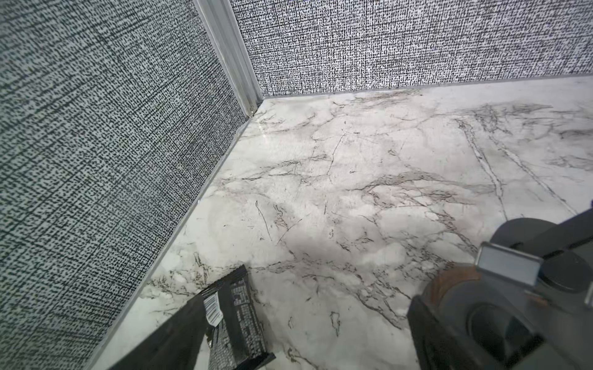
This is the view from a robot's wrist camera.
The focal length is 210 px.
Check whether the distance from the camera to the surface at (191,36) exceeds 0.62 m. no
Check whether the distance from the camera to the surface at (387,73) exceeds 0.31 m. yes
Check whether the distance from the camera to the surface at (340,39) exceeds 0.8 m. no
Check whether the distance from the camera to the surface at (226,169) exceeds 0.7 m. no
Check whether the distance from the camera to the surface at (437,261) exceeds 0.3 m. no
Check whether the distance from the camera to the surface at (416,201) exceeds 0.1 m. yes
